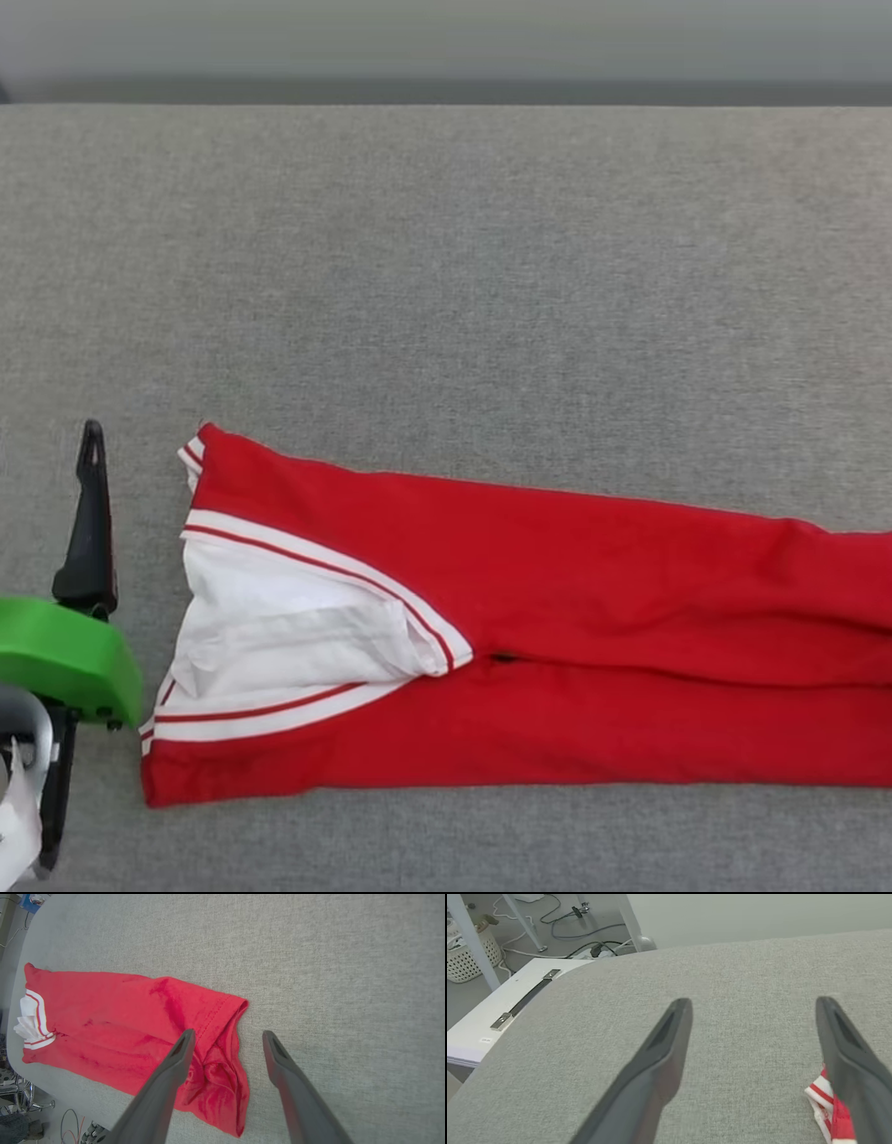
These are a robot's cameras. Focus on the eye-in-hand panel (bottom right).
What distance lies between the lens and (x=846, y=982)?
281mm

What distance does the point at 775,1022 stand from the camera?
0.895 feet

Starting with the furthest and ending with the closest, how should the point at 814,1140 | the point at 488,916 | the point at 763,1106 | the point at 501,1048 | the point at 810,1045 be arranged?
the point at 488,916 → the point at 501,1048 → the point at 810,1045 → the point at 763,1106 → the point at 814,1140

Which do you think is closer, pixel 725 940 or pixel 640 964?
pixel 640 964

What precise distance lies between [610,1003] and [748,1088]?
0.198m

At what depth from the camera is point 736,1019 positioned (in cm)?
29.0

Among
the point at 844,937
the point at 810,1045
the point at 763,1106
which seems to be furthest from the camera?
the point at 844,937

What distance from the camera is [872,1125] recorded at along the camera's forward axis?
0.204ft

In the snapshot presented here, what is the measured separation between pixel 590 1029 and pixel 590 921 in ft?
4.051

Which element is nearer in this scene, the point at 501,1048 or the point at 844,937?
the point at 844,937

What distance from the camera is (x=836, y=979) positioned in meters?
0.286

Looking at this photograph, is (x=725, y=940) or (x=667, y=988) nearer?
(x=667, y=988)

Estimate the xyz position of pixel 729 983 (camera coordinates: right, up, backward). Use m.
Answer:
(0.063, 0.037, -0.331)

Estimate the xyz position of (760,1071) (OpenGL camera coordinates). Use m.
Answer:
(0.071, -0.042, -0.244)

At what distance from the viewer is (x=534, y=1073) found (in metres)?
0.334

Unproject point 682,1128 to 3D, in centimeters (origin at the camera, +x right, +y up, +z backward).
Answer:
(1.0, -7.8, -23.7)

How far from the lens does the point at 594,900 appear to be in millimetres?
1632

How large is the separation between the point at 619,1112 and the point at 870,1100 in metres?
0.055

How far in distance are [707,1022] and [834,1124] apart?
0.482 feet

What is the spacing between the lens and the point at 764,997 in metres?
0.299

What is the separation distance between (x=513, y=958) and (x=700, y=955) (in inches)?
46.49

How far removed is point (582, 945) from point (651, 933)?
0.686m

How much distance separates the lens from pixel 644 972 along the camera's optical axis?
0.405 metres
